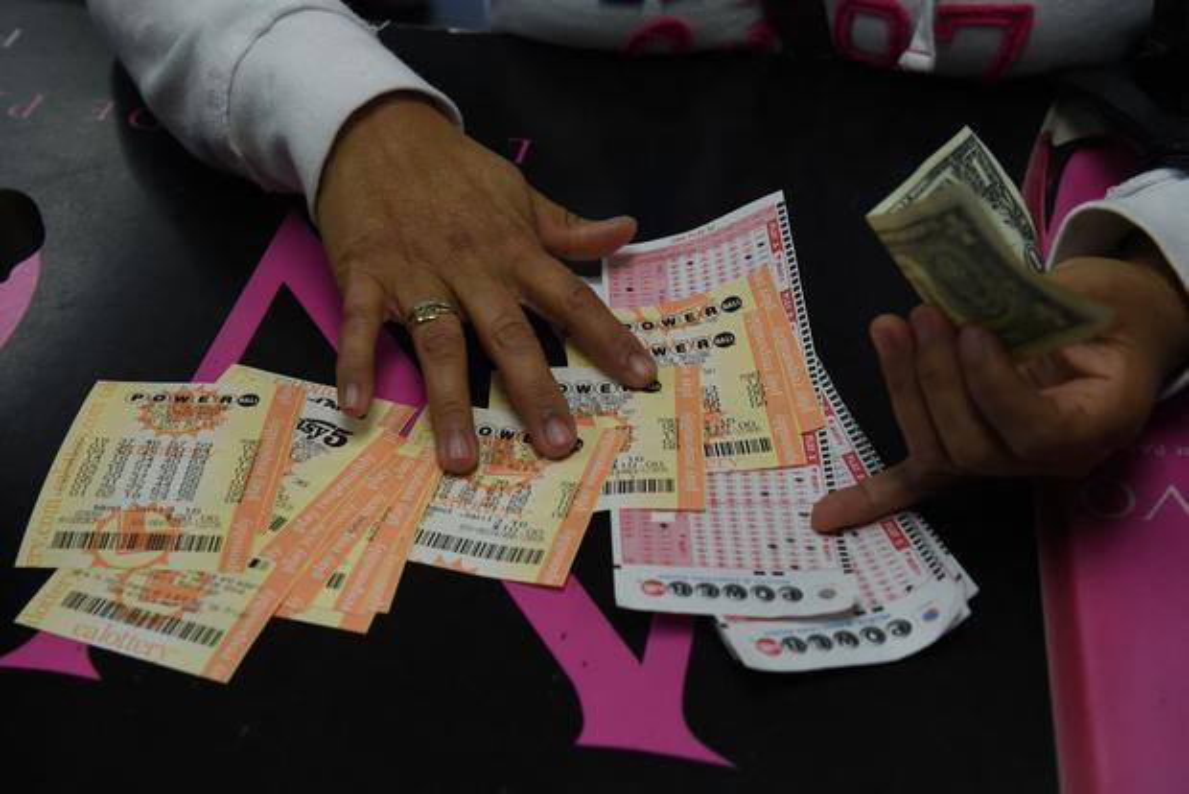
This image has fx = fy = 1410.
From the lens, the dollar bill located at 980,252 is about 0.519 m away.
